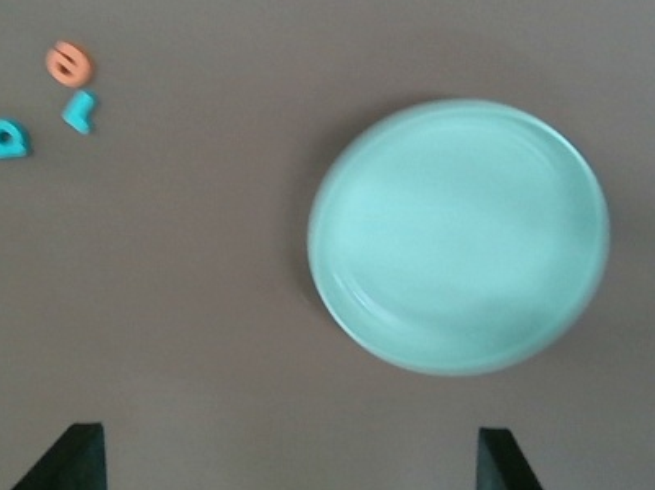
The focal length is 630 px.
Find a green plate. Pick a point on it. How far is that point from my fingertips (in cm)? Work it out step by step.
Where the fingertips would meet: at (297, 441), depth: about 16.4 cm
Green plate: at (459, 237), depth: about 44.4 cm
Ahead = object depth - fingertip depth = 44.4 - 16.4 = 28.0 cm
Right of the fingertips: about 9.5 cm
Down from the fingertips: about -4.2 cm
Straight-line distance = sqrt(ahead^2 + right^2 + down^2) = sqrt(28.0^2 + 9.5^2 + (-4.2)^2) = 29.9 cm
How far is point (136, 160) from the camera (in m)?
0.44
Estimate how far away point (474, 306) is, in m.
0.46
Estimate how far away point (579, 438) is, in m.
0.51
